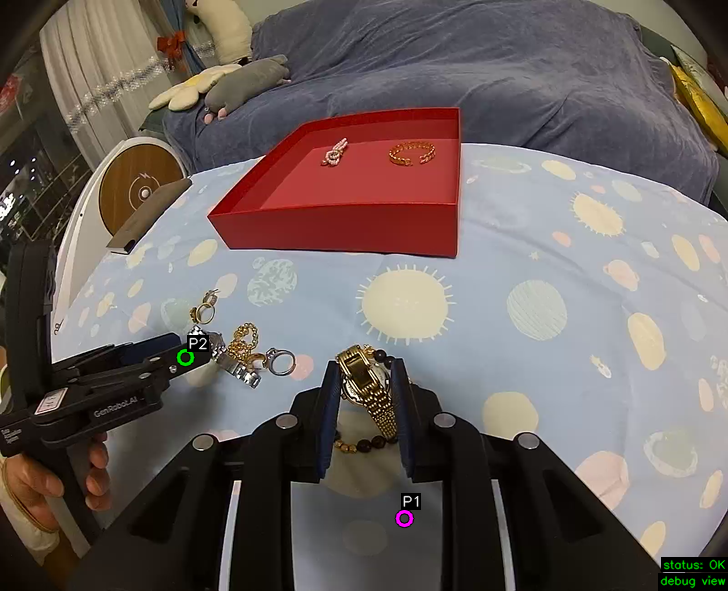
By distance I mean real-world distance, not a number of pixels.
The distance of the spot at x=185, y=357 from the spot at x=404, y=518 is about 0.161 meters.
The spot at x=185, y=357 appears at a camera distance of 0.150 meters.
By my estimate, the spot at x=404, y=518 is 0.111 meters from the camera.
